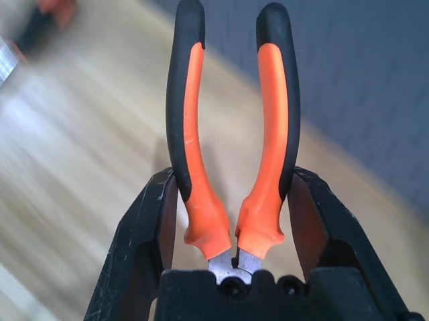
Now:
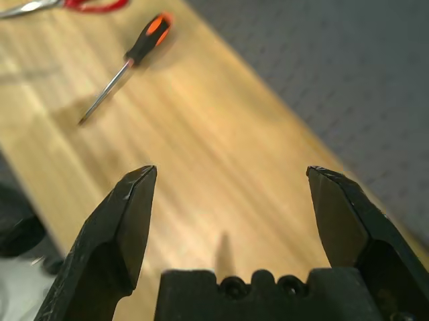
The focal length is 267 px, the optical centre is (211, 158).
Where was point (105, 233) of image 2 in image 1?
on the gripper
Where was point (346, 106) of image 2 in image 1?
[333, 86]
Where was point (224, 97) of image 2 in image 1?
hidden
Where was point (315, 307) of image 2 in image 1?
on the gripper
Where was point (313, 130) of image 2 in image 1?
hidden
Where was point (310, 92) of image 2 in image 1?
hidden
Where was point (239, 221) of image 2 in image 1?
hidden
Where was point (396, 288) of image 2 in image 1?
on the gripper
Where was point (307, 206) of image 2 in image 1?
hidden
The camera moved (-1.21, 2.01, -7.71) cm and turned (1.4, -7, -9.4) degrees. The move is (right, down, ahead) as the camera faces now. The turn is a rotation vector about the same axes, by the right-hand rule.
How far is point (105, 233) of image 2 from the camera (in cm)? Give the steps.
Match in image 1: it moves with the camera, so can't triangulate
Depth ≈ 7.7 cm
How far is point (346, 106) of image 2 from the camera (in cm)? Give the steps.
Match in image 1: (333, 86)
Lens distortion: small
With the camera's turn undone = (333, 86) rotated by (-1.4, 7, 9.4) degrees = (385, 113)
Parallax in x = 385 − 346 = 39 px
Pixels from centre = 385 − 211 = 174 px
Depth = (focal length × move right − pixels from centre × move ahead) / parallax = (267 × (-1.21) − 174 × (-7.71)) / 39 = (-323.07 − (-1341.54)) / 39 = 1018.47 / 39 = 26.1 cm
